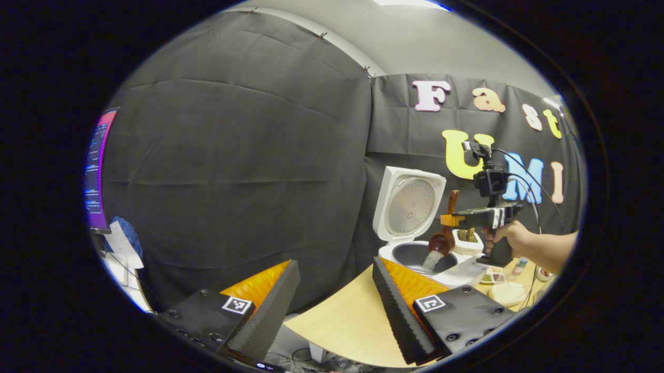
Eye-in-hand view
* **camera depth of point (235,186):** 0.57 meters
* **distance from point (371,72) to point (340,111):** 0.89 meters
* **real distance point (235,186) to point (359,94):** 1.10 meters
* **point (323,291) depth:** 0.97 meters
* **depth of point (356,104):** 1.05 meters
